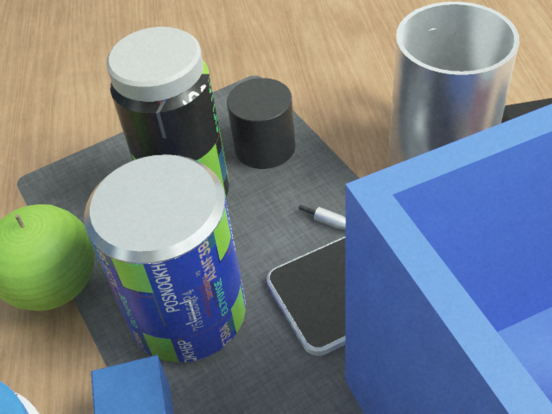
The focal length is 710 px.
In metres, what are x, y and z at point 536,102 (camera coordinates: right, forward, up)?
(0.181, 0.492, 0.073)

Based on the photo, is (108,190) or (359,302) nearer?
(359,302)

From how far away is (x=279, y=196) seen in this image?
20.06 inches

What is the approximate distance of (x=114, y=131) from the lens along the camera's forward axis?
0.568 metres

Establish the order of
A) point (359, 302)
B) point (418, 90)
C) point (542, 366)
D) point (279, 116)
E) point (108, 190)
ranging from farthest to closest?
point (279, 116) > point (418, 90) > point (542, 366) > point (108, 190) > point (359, 302)

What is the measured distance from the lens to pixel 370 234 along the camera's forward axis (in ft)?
0.912

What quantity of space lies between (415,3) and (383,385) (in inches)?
16.55

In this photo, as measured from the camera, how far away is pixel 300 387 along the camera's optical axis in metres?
0.412

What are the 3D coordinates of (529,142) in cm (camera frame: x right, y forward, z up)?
(10.5, 29.4, 2.7)

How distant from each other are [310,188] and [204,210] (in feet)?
0.539

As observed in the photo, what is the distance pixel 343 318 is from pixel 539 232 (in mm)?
130

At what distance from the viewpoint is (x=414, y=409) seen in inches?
12.10

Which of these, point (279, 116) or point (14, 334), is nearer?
point (14, 334)

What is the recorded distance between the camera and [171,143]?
437 millimetres

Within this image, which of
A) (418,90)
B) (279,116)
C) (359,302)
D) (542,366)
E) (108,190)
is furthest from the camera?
(279,116)

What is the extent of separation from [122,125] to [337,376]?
0.202 metres

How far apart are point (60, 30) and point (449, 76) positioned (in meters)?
0.403

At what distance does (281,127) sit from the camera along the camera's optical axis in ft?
1.650

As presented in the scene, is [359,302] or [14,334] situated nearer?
[359,302]

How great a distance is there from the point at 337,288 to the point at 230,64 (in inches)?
10.04

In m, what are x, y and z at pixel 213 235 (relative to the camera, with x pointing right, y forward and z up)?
(-0.032, 0.359, -0.015)

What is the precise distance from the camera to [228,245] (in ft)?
1.258

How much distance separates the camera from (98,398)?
0.377 m
